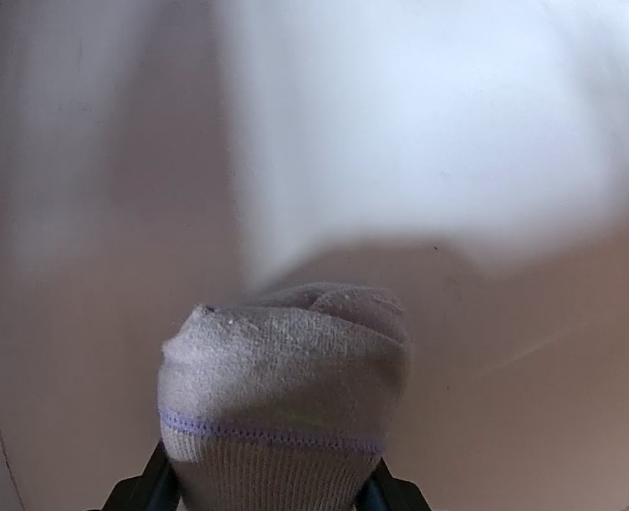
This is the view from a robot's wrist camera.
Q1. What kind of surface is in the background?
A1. It is a smooth, plain, pale surface with light and shadow falling across it.

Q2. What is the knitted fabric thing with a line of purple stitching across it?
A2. It looks like a rolled or bunched-up sock.

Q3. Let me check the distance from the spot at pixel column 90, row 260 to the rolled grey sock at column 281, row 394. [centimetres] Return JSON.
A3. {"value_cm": 8.3}

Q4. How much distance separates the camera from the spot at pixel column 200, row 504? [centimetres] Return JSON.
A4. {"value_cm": 8.6}

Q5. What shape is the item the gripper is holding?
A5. It is a rounded, bulging bundle with a slightly lumpy top.

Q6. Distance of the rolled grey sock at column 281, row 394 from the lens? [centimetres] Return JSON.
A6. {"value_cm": 8.8}

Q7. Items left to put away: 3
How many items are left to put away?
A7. 3 items

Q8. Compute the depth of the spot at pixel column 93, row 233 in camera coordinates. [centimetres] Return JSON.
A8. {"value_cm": 12.1}

